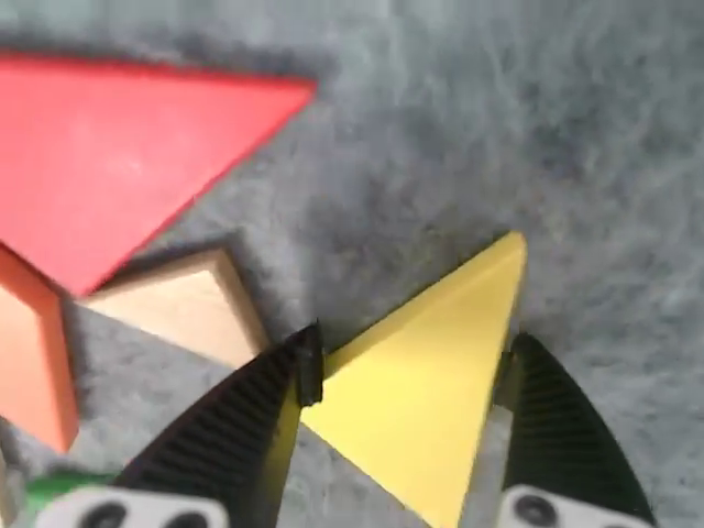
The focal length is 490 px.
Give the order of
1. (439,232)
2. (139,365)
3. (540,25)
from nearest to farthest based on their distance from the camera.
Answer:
(540,25), (439,232), (139,365)

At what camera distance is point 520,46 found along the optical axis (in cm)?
8.5

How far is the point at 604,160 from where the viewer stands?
0.094 m

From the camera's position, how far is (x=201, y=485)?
80 millimetres

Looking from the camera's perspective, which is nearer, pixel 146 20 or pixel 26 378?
pixel 146 20

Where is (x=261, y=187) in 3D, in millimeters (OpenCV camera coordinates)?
(-21, -16, 101)

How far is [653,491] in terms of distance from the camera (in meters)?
0.144

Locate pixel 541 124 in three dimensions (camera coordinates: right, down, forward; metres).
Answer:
(0.033, -0.026, 0.092)

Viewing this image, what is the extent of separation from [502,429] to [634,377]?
0.035m

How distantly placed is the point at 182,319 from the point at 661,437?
0.126 m

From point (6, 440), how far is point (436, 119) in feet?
0.504

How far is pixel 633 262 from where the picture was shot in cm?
10.5

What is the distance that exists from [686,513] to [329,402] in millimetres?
116

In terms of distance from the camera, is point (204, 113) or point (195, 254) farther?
point (195, 254)

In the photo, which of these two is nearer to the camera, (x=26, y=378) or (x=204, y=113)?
(x=204, y=113)

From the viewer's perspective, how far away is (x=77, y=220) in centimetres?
9.7

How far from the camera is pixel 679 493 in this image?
14.3cm

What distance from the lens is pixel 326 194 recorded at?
101 millimetres

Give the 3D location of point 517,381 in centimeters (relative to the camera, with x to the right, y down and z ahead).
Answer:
(3.3, 2.5, 10.7)

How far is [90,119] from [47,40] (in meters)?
0.017

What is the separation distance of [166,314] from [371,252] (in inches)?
1.86

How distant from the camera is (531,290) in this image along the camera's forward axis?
11.0cm

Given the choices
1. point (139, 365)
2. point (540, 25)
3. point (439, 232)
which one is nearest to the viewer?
point (540, 25)
